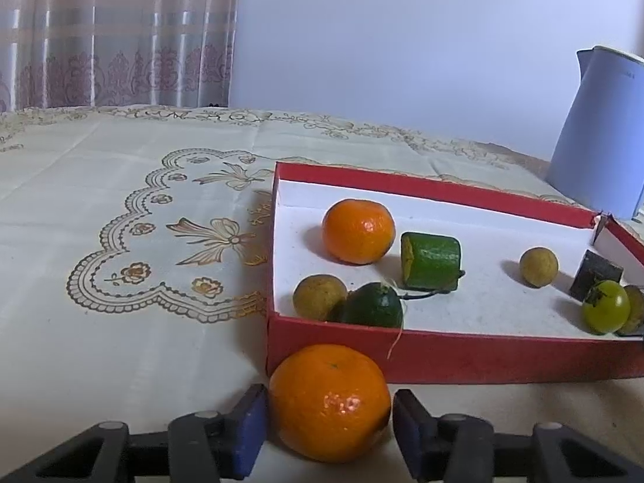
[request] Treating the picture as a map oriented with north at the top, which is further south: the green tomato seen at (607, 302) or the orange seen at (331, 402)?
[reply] the orange
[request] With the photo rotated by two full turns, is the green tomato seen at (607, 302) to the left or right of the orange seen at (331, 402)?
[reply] right
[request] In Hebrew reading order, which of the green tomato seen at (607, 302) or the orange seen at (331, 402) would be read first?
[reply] the green tomato
